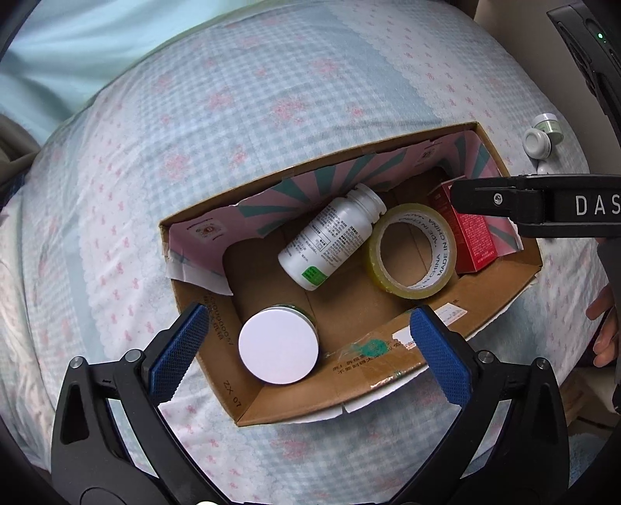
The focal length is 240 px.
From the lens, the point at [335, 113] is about 283 mm away.
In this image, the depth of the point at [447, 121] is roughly 282 mm.
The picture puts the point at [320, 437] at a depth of 209 mm.
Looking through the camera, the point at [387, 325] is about 218 mm away.
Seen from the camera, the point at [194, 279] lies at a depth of 176 mm.
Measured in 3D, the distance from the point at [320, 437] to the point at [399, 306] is 186 mm.
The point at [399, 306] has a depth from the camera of 241 mm.
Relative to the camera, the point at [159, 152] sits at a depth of 281 mm.
